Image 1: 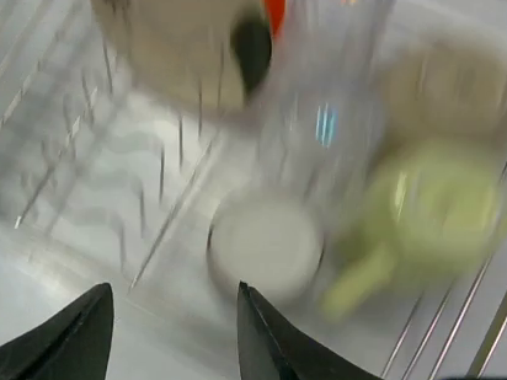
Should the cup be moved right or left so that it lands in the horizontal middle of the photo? left
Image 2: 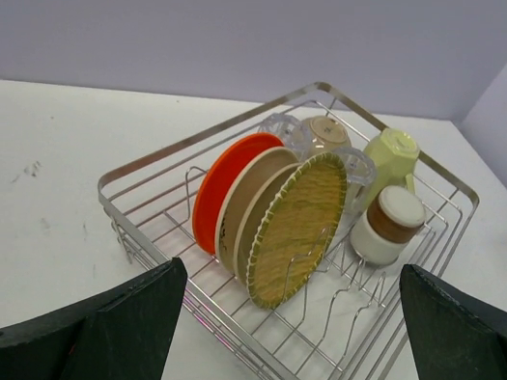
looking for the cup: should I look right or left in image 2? right
